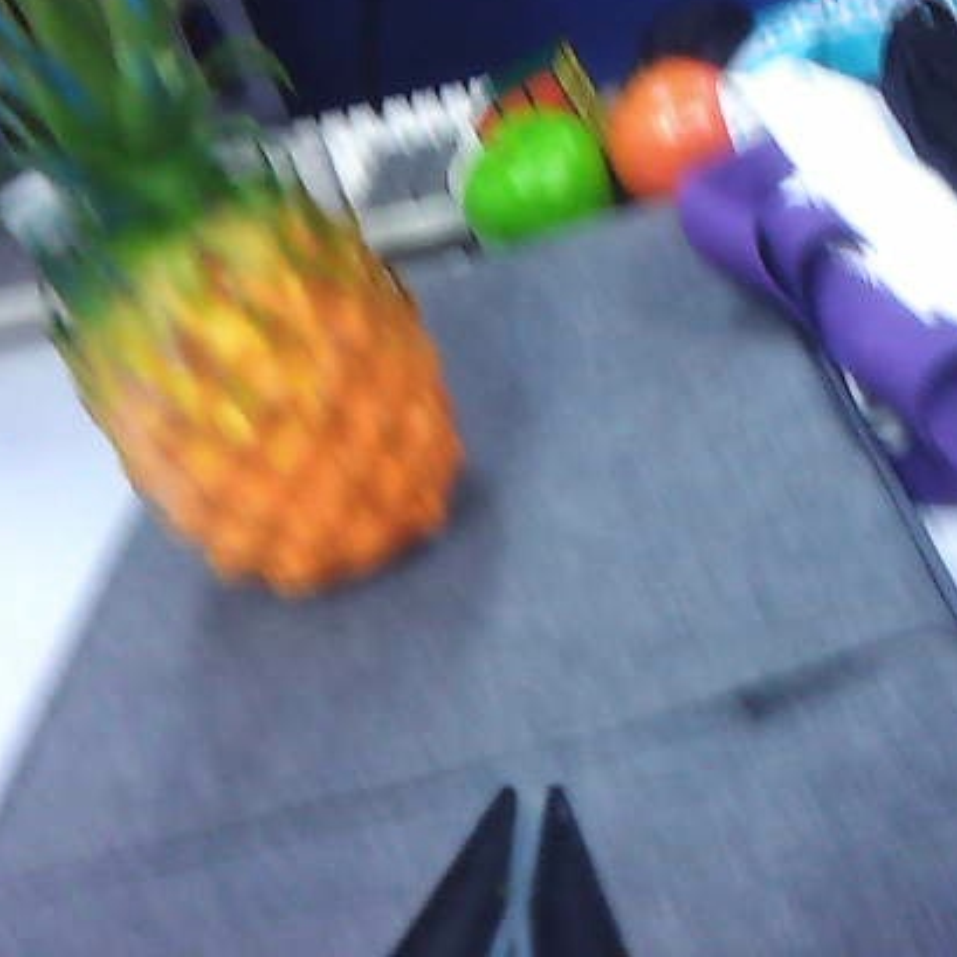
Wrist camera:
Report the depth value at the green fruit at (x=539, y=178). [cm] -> Approximately 52.4 cm
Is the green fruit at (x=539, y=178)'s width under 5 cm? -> No
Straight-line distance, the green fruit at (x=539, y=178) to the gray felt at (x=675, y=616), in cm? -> Approximately 28.5 cm
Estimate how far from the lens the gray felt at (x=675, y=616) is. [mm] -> Approximately 301 mm
